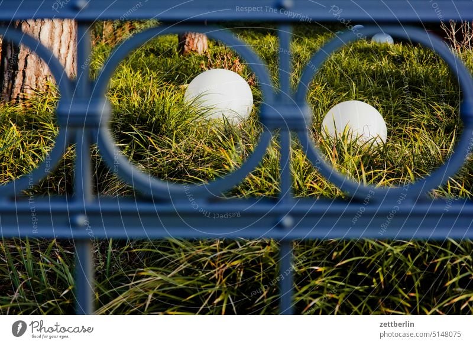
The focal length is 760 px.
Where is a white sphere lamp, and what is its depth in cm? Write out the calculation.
Location: (220, 95)
Endpoints: (188, 85), (252, 105)
Size in pixels = sqrt((252 - 188)**2 + (105 - 85)**2) = 67 px
Actual size ~ 39.0 cm
Distance = focal length * actual size / size in pixels = 760 * 39.0 / 67 = 442.4 cm
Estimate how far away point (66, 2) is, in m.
2.608
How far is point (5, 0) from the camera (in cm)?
262.5
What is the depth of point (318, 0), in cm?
260.6
